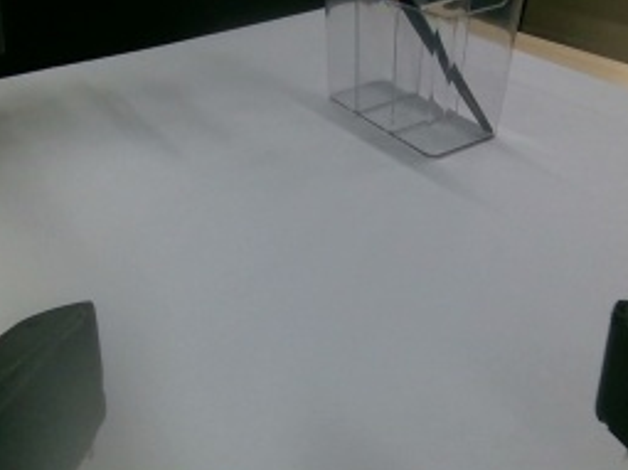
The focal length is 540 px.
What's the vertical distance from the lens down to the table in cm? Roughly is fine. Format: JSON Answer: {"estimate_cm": 17}
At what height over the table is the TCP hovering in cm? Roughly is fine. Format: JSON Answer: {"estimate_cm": 9}
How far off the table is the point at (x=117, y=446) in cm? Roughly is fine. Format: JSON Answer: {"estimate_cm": 0}
